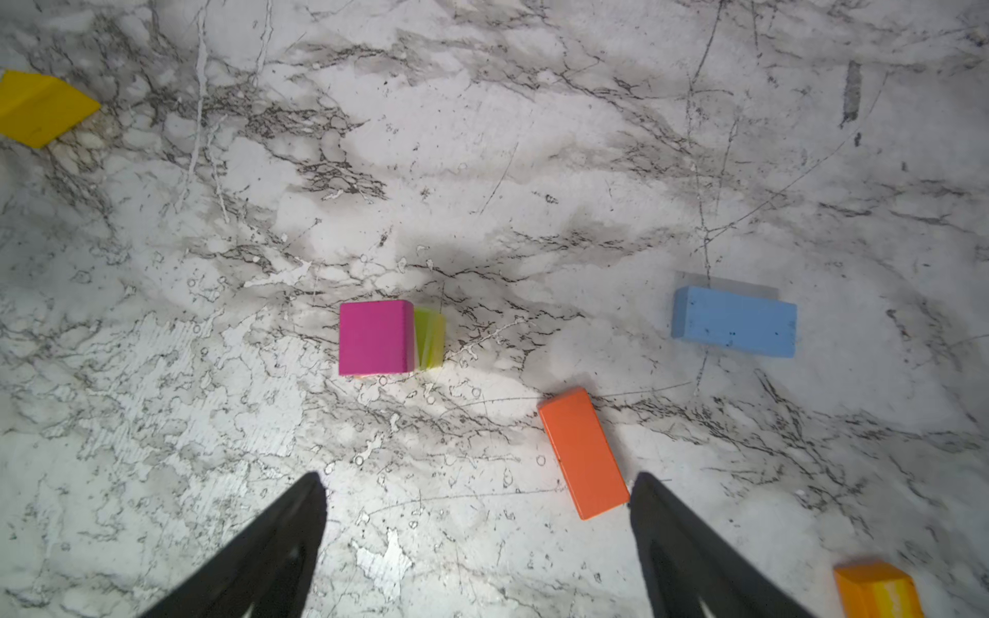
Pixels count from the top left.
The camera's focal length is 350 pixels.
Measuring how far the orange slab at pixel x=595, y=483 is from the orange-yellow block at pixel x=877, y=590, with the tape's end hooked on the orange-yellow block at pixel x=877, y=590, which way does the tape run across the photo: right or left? left
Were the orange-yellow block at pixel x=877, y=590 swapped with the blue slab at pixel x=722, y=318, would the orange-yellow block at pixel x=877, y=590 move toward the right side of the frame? no
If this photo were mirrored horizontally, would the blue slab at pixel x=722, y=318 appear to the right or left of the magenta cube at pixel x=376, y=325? left
